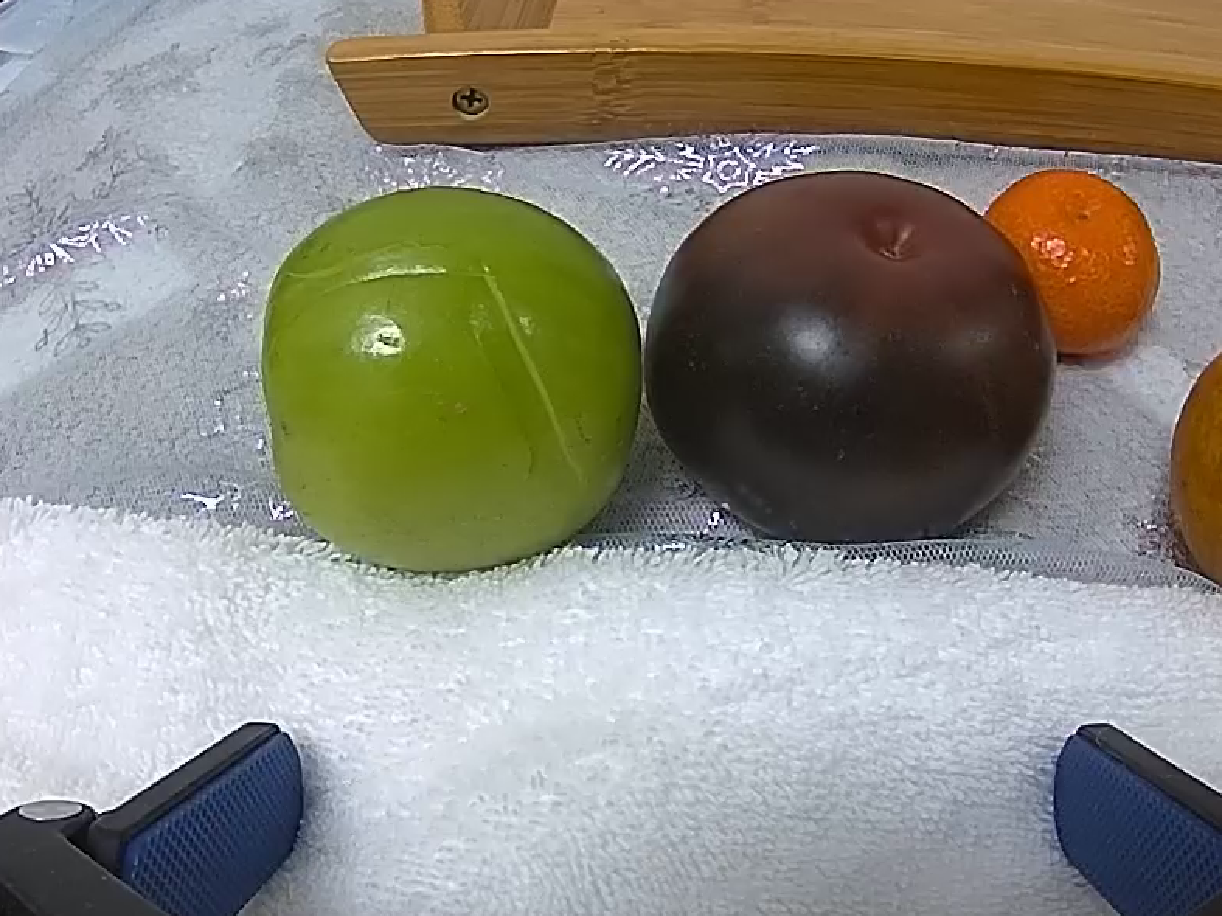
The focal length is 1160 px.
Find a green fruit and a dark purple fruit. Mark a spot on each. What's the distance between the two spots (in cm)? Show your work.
Green fruit: pixel (444, 348), depth ~ 14.9 cm
Dark purple fruit: pixel (850, 348), depth ~ 16.6 cm
Difference across the image ~ 5.5 cm
Depth difference = 16.6 - 14.9 = 1.7 cm
Total distance = sqrt(difference across the image**2 + depth difference**2) = sqrt(5.5**2 + 1.7**2) = 5.8 cm
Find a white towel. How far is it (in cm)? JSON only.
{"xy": [626, 803], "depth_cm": 13.9}
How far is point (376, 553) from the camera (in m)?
0.165
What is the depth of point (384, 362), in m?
0.148
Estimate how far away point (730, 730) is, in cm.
14.6
